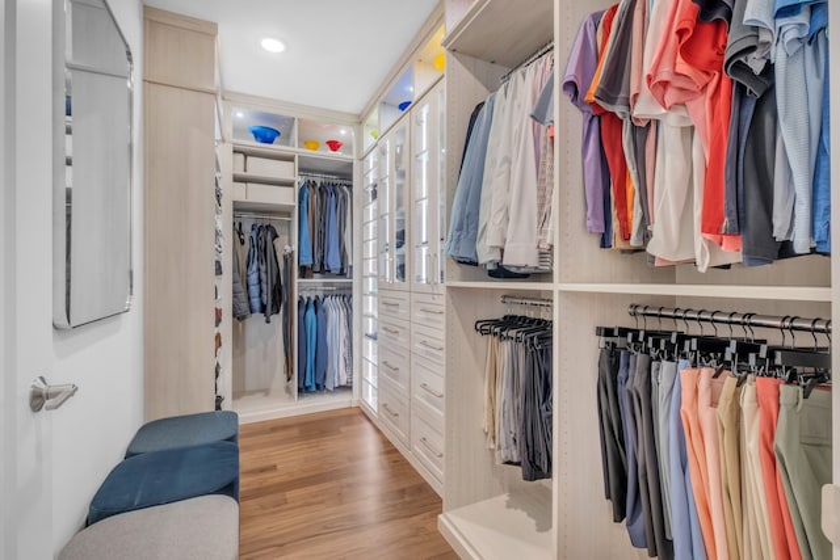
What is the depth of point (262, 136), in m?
3.043
